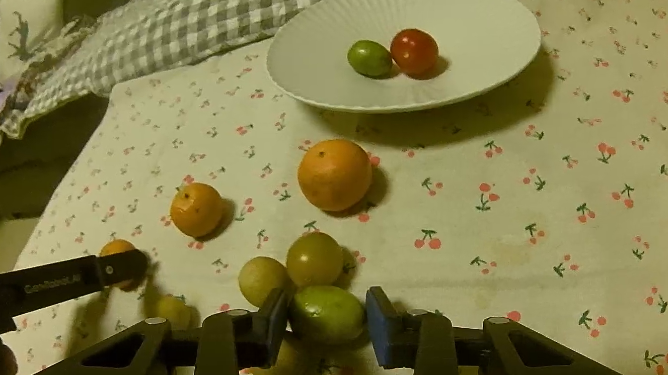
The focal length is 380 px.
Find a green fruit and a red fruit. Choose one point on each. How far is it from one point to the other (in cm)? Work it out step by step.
Green fruit: at (369, 58), depth ≈ 26.2 cm
Red fruit: at (414, 52), depth ≈ 24.6 cm
Gap in the image plane ≈ 3.1 cm
Depth gap = 26.2 − 24.6 = 1.6 cm
Total distance = √(gap in the image plane² + depth gap²) = √(3.1² + 1.6²) = 3.5 cm
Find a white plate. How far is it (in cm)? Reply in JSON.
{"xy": [305, 80], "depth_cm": 25.7}
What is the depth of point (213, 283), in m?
0.21
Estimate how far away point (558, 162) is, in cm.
18.4
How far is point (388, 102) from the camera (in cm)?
23.1
